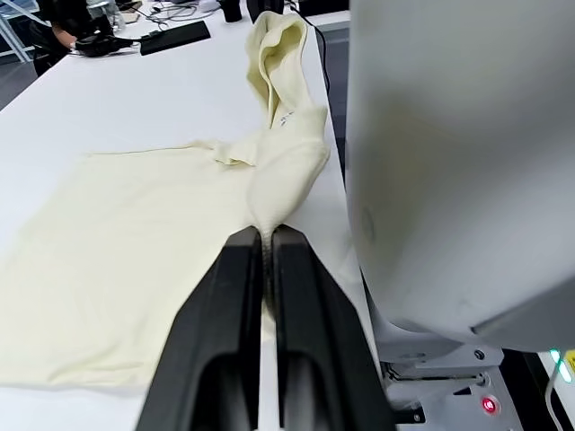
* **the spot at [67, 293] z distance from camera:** 255 mm
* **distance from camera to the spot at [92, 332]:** 225 mm
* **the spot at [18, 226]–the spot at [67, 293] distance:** 155 mm
